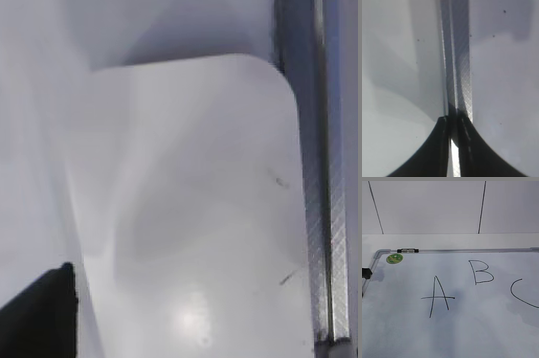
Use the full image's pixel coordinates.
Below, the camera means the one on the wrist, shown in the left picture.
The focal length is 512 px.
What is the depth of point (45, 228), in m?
0.172
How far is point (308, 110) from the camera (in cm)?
15.8
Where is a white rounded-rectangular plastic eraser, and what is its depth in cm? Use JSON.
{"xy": [202, 264], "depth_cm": 13.9}
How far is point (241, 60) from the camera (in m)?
0.128
